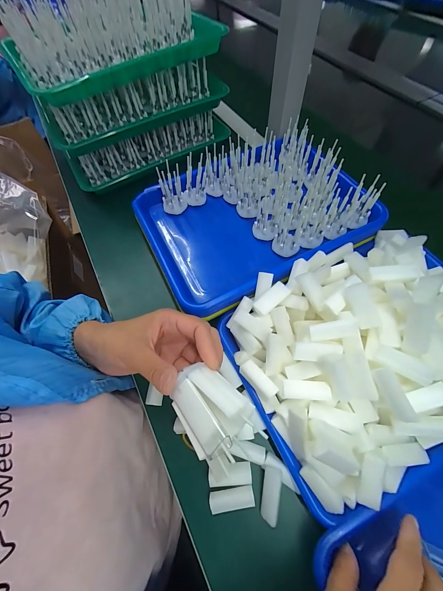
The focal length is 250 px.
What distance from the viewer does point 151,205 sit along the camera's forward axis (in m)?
0.42

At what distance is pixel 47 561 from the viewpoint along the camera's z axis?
0.16 metres

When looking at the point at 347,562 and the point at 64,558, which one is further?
the point at 347,562

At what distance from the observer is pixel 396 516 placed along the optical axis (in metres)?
0.23

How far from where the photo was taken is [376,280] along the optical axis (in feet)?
0.89

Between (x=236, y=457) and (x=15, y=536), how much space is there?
0.642 feet

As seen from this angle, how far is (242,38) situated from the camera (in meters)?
1.11

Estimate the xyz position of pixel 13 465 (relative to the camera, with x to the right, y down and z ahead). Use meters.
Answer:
(-0.134, 0.109, 0.161)

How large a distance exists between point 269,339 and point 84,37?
1.773 feet

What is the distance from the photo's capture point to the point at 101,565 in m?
0.17

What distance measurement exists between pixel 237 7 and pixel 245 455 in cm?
161.3

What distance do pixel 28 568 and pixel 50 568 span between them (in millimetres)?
14

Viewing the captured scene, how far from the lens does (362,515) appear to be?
22.8 cm

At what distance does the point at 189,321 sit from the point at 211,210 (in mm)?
256

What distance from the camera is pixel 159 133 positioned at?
0.51 meters

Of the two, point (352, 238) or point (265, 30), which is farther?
point (265, 30)

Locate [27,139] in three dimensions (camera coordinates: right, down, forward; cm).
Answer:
(-61.2, -49.5, 79.3)

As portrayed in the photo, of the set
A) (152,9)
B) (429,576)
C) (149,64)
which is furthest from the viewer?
(152,9)

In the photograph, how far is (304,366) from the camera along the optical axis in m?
0.26

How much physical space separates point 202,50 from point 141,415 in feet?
1.84

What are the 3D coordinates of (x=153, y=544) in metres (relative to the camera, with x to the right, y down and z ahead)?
(-0.067, 0.247, 0.247)

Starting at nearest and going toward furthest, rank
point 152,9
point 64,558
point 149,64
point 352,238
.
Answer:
point 64,558 < point 352,238 < point 149,64 < point 152,9

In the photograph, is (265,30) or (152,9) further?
(265,30)
